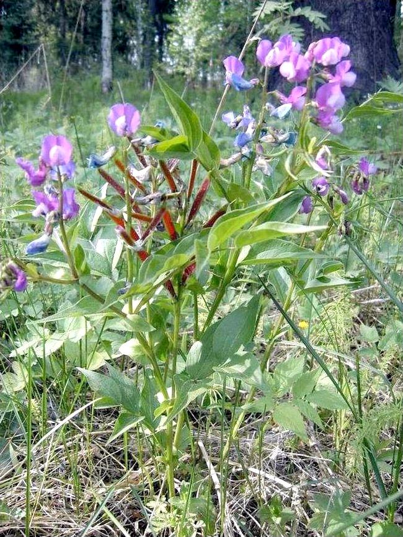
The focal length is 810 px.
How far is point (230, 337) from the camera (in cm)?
48.6
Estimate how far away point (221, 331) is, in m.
0.488
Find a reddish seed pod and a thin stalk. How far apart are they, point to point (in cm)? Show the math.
Reddish seed pod: at (198, 199), depth ≈ 47.7 cm
Thin stalk: at (170, 423), depth ≈ 50.3 cm
Gap across the image ≈ 13.9 cm
Depth gap = 50.3 − 47.7 = 2.6 cm
Total distance = √(gap across the image² + depth gap²) = √(13.9² + 2.6²) = 14.1 cm
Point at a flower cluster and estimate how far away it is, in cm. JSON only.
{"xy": [301, 74], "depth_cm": 45.1}
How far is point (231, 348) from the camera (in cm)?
48.4
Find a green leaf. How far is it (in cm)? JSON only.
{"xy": [273, 231], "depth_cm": 41.6}
